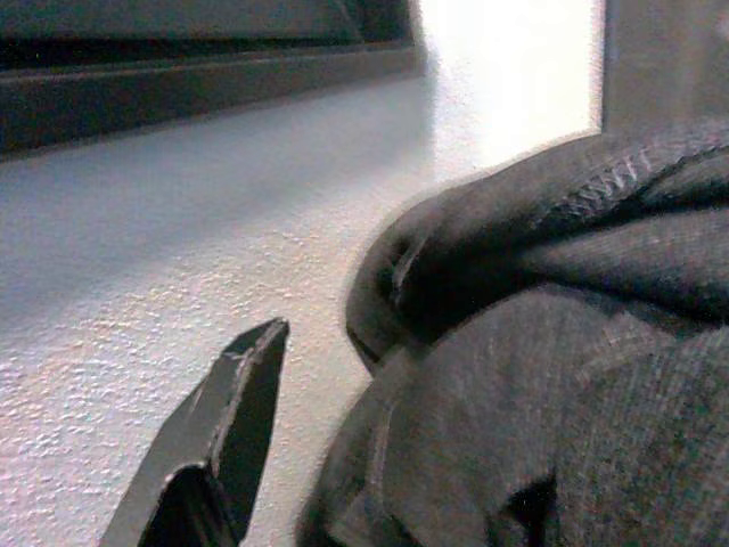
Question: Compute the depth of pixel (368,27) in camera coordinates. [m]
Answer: 0.35 m

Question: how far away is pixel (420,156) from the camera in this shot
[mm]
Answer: 390 mm

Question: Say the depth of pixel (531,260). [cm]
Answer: 8 cm

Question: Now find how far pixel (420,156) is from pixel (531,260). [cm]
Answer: 33 cm

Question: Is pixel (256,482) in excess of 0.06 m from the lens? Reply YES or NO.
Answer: YES

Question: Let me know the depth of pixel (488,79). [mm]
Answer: 419 mm

